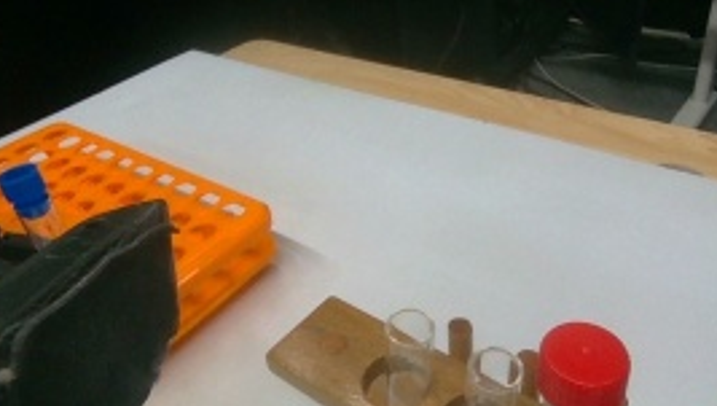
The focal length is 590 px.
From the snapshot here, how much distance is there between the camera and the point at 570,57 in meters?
1.957

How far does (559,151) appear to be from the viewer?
1.421ft

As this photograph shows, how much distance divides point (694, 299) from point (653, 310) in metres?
0.025

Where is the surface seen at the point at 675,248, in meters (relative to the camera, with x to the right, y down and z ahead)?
(0.189, 0.027, 0.335)

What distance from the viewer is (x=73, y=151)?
0.435 meters

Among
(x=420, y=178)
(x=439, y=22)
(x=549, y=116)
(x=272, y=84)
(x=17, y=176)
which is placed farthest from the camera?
(x=439, y=22)

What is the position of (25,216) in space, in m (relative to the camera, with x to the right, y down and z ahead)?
(-0.137, 0.005, 0.251)

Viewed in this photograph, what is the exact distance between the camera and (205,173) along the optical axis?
0.478 meters

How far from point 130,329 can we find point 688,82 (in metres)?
1.995

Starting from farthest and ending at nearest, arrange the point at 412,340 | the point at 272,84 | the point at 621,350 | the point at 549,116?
the point at 272,84 > the point at 549,116 > the point at 412,340 > the point at 621,350

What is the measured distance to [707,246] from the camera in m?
0.333

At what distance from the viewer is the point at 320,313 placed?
219 millimetres

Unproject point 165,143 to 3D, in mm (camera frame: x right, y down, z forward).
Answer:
(-169, -52, 526)

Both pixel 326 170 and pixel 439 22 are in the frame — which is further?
pixel 439 22

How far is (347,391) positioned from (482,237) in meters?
0.200

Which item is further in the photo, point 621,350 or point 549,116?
point 549,116

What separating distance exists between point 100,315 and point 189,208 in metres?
0.296

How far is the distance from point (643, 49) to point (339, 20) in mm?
1056

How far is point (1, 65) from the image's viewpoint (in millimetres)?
1111

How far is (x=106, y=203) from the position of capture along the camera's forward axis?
1.221 feet

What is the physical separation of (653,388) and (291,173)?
29.4 centimetres

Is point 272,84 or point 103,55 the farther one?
point 103,55

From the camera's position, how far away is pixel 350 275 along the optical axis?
0.358m
